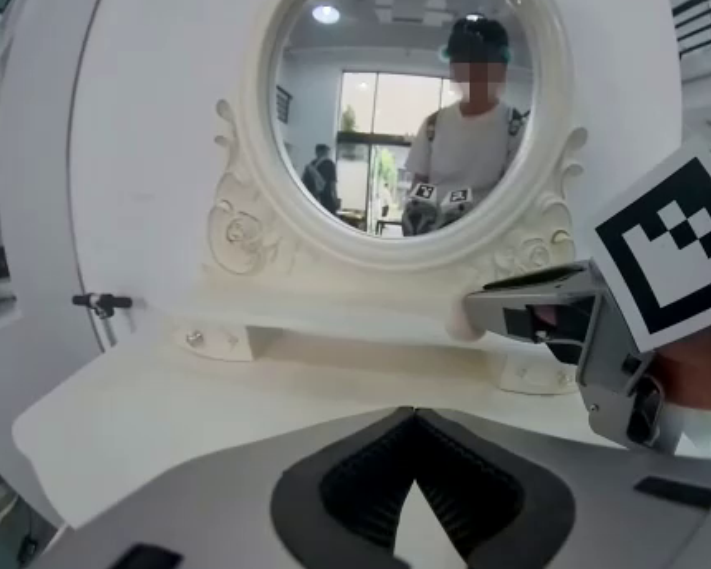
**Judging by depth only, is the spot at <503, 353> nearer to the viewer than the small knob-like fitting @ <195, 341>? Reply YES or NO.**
YES.

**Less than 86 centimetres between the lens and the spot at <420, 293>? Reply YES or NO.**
YES.

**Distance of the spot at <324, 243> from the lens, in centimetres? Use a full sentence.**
The spot at <324, 243> lies at roughly 40.7 centimetres from the camera.

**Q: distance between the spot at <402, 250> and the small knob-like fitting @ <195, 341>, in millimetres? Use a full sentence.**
The distance of the spot at <402, 250> from the small knob-like fitting @ <195, 341> is about 366 millimetres.

